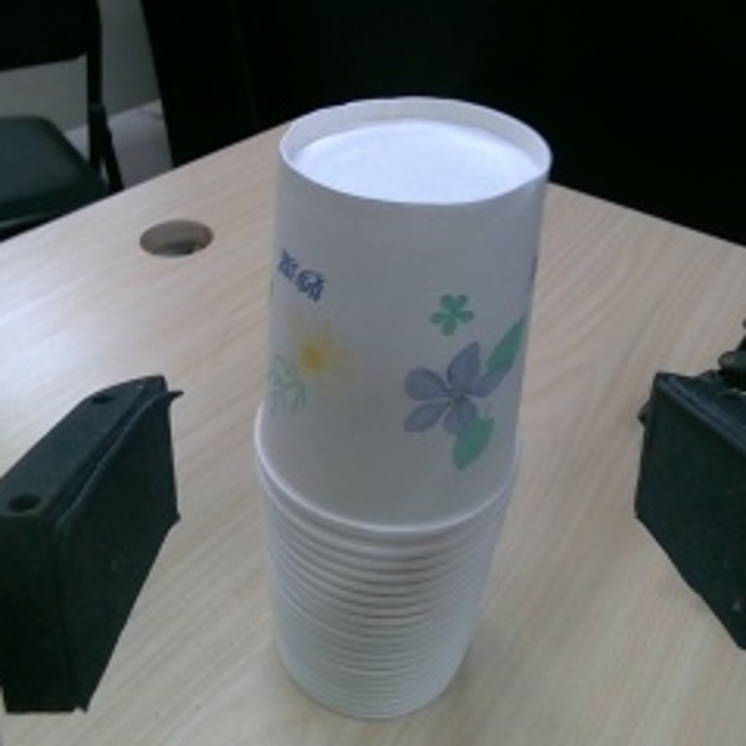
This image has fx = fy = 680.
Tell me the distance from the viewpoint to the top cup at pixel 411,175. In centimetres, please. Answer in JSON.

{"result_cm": 13.2}

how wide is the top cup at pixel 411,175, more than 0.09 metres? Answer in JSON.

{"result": false}

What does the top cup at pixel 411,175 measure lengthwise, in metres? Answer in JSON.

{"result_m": 0.100}

